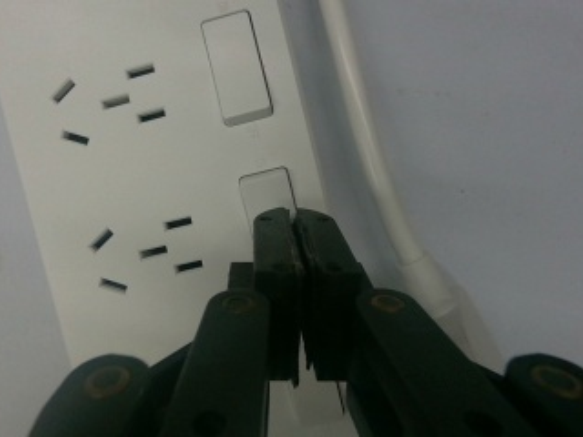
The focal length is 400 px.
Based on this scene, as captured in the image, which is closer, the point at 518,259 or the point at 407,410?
the point at 407,410

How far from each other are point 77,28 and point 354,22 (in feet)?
0.281

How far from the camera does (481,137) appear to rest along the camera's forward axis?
0.447 feet

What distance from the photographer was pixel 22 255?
13.5 cm

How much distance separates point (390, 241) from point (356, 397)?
0.056 metres

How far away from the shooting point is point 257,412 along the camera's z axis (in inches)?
1.87

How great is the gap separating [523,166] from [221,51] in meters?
0.104

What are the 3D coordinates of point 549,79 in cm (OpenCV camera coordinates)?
(8.3, -4.5, 13.6)

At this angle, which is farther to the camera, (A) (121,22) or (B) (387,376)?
(A) (121,22)

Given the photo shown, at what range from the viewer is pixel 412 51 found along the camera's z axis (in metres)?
0.134

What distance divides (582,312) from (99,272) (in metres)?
0.157

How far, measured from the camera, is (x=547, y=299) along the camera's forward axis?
0.141 metres

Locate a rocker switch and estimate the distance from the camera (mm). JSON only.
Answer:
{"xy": [266, 193], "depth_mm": 110}

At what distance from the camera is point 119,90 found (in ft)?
0.353

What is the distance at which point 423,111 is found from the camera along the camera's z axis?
0.135 metres

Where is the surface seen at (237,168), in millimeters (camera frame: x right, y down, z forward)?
(-15, -14, 110)

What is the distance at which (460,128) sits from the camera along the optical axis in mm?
136

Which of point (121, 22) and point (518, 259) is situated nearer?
point (121, 22)
